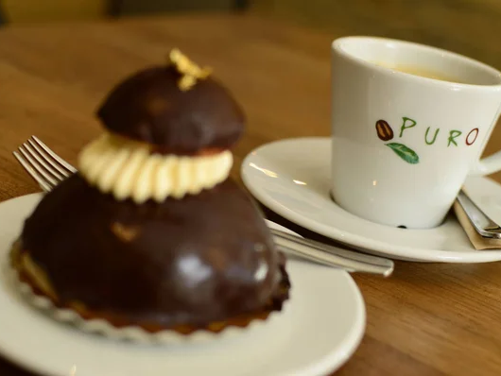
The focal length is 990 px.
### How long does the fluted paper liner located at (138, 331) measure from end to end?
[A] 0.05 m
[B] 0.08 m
B

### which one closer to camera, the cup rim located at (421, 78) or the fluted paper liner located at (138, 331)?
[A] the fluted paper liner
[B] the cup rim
A

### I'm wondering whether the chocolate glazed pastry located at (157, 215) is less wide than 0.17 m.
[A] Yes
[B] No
A

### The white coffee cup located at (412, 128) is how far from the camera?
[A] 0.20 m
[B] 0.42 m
B

